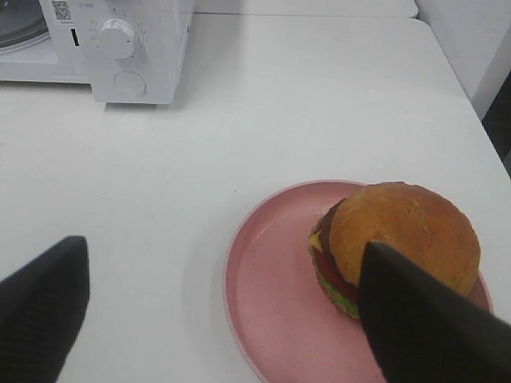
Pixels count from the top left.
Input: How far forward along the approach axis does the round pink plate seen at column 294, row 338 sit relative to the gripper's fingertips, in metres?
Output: 0.159m
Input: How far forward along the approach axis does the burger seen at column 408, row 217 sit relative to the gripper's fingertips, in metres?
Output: 0.152m
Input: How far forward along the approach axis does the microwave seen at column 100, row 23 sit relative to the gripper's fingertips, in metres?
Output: 0.362m
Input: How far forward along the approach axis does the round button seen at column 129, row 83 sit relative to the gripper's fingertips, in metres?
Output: 0.396m
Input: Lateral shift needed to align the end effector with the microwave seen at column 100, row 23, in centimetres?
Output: left by 12.1cm
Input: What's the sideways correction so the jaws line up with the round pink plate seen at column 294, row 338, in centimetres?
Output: right by 5.2cm
